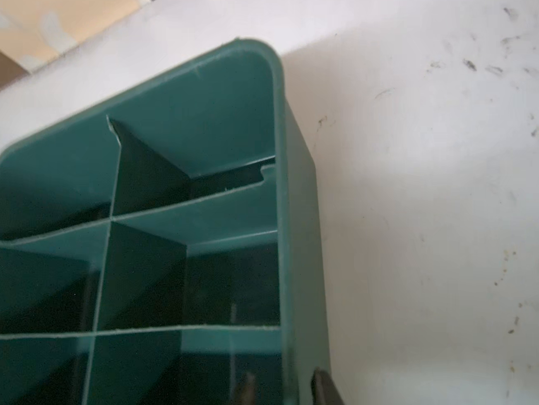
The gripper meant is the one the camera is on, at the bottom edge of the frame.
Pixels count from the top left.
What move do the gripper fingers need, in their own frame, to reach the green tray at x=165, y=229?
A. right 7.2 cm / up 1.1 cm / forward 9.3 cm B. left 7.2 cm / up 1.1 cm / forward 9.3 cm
B.
